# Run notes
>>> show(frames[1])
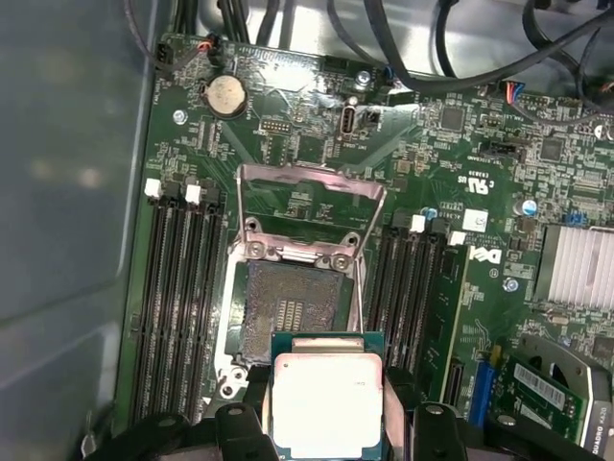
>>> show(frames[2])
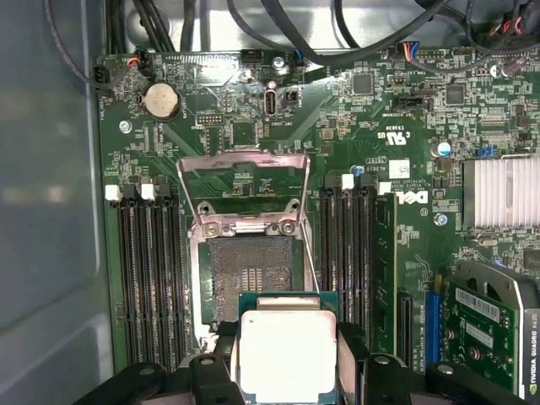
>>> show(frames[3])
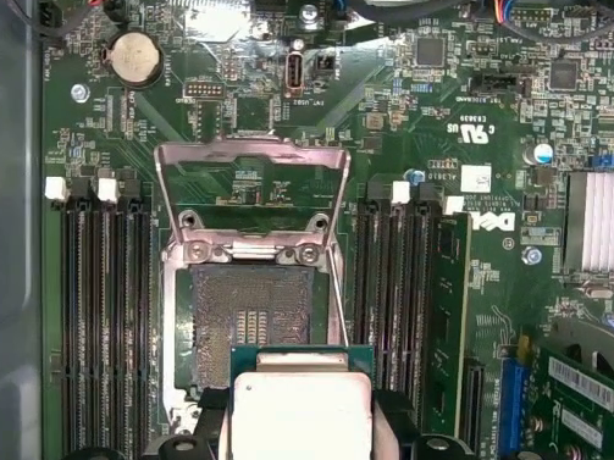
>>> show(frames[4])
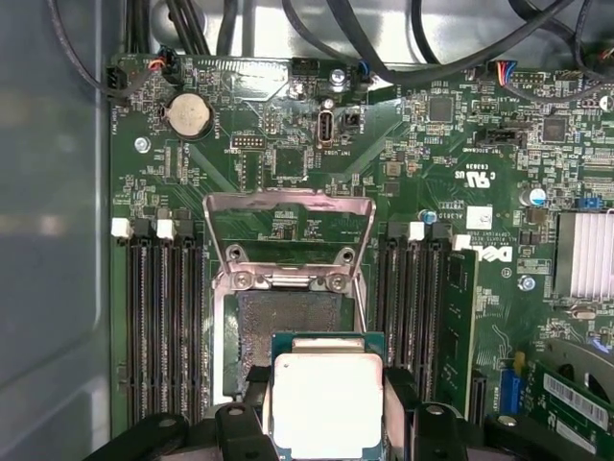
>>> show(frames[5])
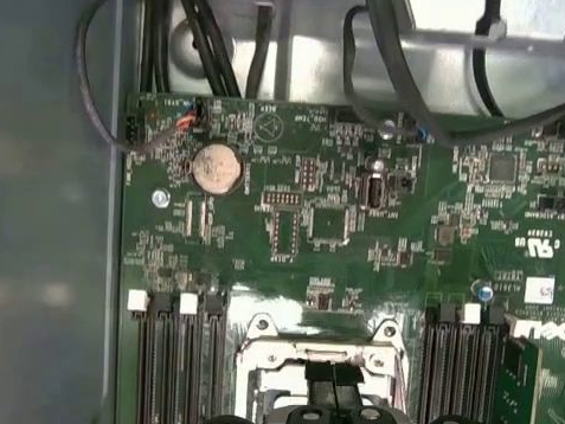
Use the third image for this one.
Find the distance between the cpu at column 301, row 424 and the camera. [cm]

14.1

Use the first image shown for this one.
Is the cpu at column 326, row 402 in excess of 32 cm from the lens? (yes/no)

no

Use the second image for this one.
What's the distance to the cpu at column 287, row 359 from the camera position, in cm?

14.2

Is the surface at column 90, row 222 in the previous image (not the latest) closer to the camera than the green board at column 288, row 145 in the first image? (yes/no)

yes

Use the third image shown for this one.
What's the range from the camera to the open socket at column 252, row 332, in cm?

20.8

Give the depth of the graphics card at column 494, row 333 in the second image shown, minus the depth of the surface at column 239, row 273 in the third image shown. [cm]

-4.8

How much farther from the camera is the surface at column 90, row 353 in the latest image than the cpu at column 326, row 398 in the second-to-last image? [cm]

5.0

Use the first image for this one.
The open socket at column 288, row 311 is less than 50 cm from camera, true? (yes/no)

yes

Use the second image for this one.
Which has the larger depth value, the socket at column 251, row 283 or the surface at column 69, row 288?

socket at column 251, row 283

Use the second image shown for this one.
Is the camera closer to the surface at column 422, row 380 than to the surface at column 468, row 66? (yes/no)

yes

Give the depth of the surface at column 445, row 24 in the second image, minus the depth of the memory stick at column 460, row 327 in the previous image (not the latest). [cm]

4.5

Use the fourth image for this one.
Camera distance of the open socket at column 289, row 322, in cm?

19.1

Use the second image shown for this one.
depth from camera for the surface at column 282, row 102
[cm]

20.6

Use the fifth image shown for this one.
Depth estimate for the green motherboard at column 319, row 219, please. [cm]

20.5

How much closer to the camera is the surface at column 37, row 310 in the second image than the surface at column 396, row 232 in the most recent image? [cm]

5.7

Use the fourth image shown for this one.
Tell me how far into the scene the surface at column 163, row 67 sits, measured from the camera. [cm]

16.9

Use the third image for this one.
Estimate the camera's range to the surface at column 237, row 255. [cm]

20.0

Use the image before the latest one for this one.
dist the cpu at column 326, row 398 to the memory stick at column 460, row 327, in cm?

7.2

